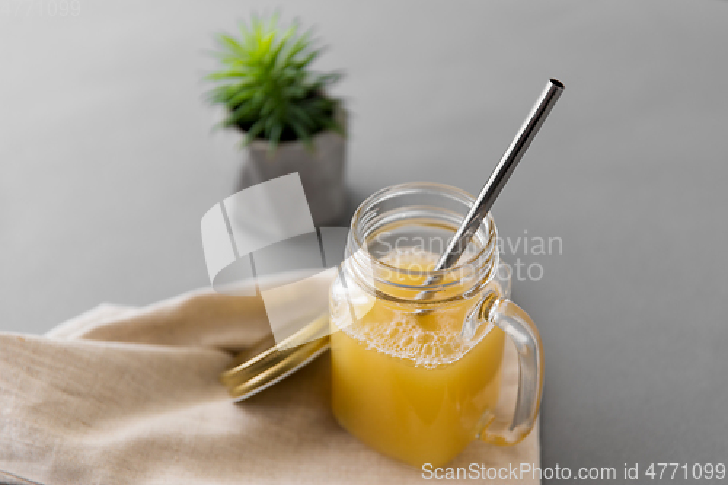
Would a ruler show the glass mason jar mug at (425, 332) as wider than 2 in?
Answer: yep
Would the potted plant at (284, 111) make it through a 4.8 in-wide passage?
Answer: yep
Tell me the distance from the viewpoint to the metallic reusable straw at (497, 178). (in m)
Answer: About 0.438 m.
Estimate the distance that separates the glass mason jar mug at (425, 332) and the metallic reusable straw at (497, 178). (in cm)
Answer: I get 8.1 cm.
